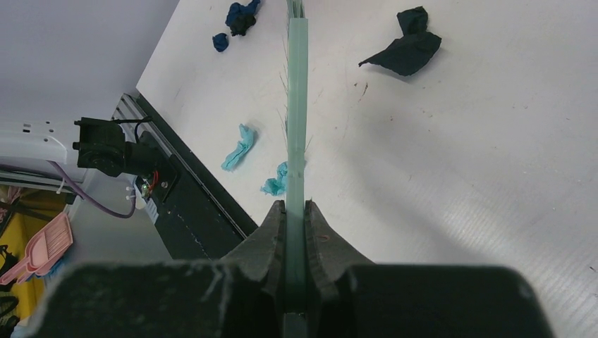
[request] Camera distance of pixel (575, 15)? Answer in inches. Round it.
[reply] 11 in.
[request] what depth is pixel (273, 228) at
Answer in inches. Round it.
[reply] 4 in.
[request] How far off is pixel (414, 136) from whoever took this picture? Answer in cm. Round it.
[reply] 33 cm.
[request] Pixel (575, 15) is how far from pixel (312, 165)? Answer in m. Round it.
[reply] 0.29 m.
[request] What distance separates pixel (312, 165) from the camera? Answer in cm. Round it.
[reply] 40 cm.
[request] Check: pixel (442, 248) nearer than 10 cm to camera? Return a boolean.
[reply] False
